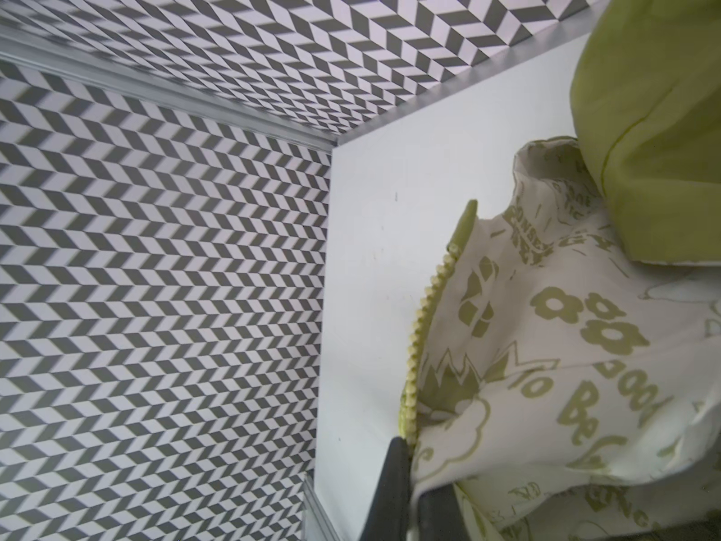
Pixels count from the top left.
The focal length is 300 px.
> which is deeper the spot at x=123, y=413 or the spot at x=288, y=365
the spot at x=288, y=365
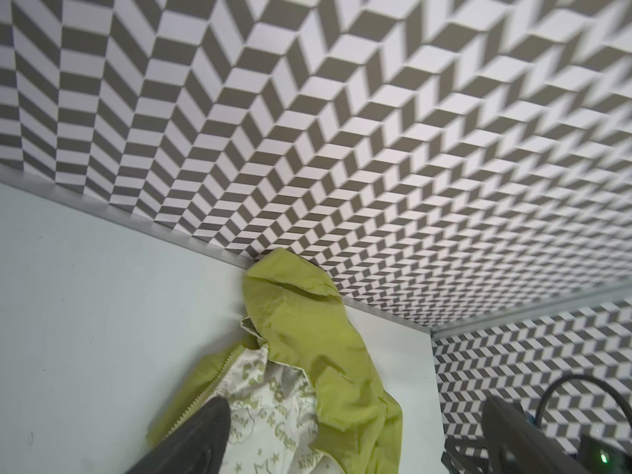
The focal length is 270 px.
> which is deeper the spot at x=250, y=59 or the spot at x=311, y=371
the spot at x=311, y=371
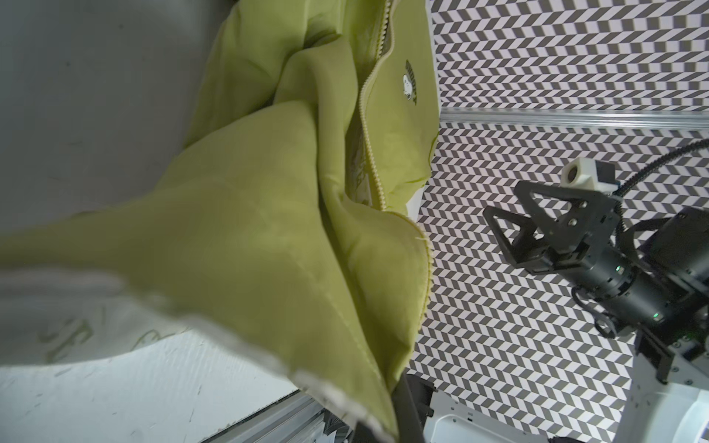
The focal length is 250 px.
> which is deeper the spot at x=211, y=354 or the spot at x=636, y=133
the spot at x=636, y=133
